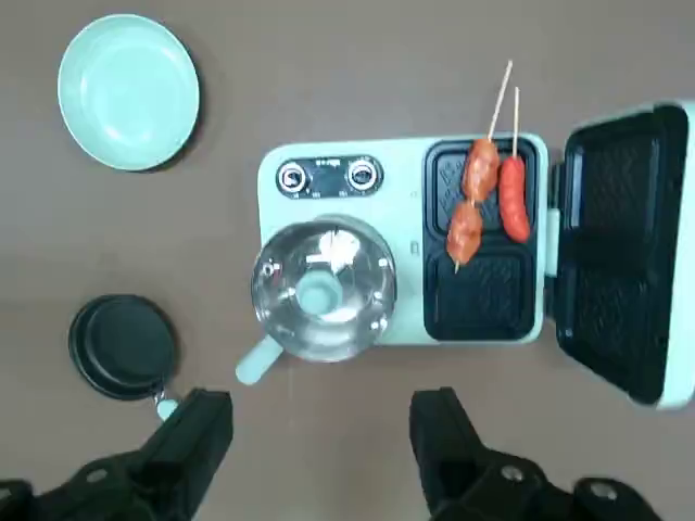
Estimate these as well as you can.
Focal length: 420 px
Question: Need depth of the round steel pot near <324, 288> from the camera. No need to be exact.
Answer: 17 inches

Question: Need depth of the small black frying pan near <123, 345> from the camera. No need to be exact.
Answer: 25 inches

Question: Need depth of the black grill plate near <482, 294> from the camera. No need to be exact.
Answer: 21 inches

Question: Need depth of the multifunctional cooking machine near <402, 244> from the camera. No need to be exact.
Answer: 21 inches

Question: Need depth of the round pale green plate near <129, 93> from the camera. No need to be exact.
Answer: 22 inches

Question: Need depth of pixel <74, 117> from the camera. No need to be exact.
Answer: 22 inches

